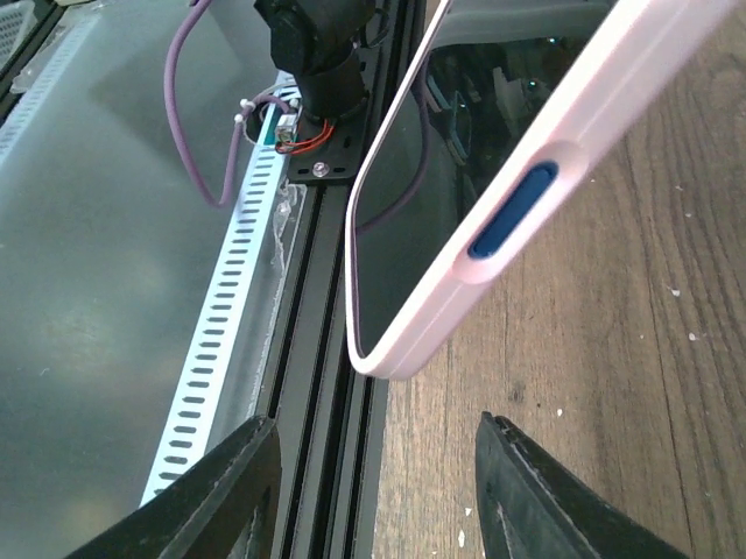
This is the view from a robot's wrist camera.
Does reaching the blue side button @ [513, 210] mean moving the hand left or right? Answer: Hmm, right.
